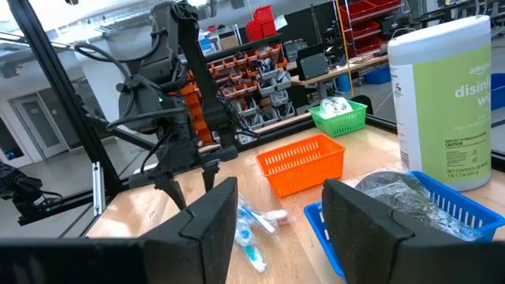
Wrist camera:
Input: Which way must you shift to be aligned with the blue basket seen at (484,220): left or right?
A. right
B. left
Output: A. right
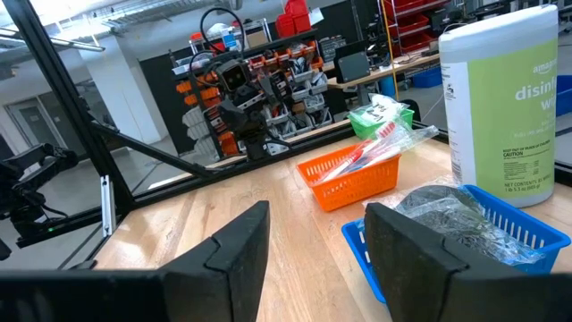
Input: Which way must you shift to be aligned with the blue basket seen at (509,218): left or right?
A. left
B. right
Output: B. right
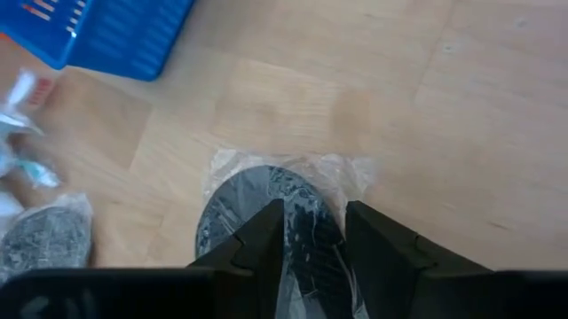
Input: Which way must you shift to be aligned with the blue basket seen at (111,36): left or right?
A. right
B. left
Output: B. left
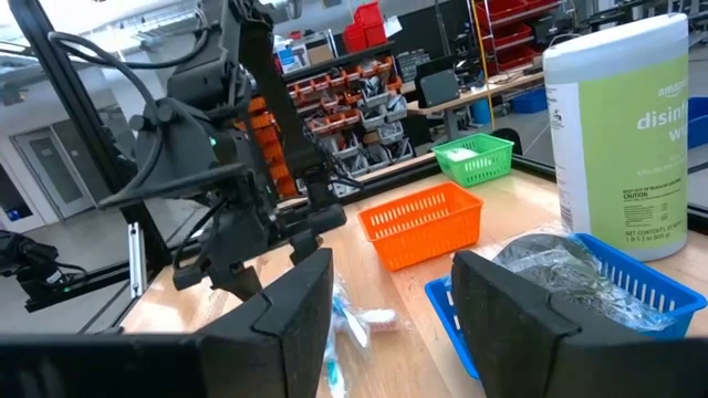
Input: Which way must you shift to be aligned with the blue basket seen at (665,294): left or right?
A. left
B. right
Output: B. right
